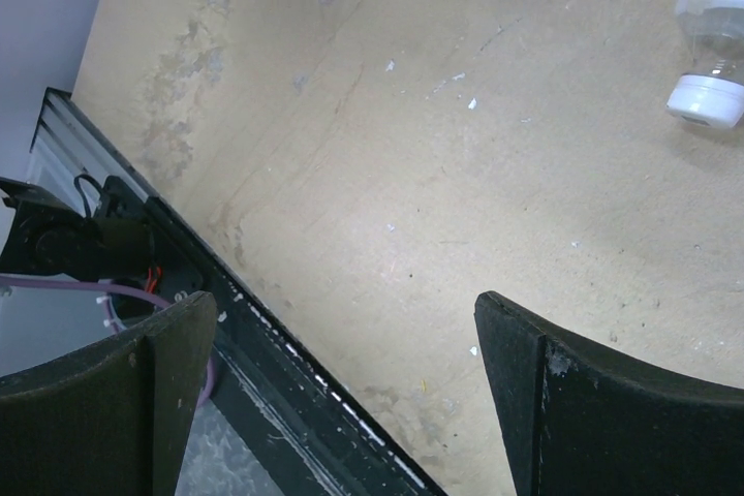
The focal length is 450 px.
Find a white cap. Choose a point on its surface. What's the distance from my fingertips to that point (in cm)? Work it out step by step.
Where the fingertips would meet: at (344, 301), depth ≈ 15.0 cm
White cap: at (710, 100), depth ≈ 19.8 cm
Forward = object depth - fingertip depth = 19.8 - 15.0 = 4.8 cm
Right of the fingertips ≈ 16.4 cm
Down from the fingertips ≈ -8.5 cm
Total distance = √(forward² + right² + down²) = √(4.8² + 16.4² + (-8.5)²) = 19.1 cm
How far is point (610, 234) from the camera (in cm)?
25.5
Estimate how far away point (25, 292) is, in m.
0.647
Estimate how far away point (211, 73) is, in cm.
42.8
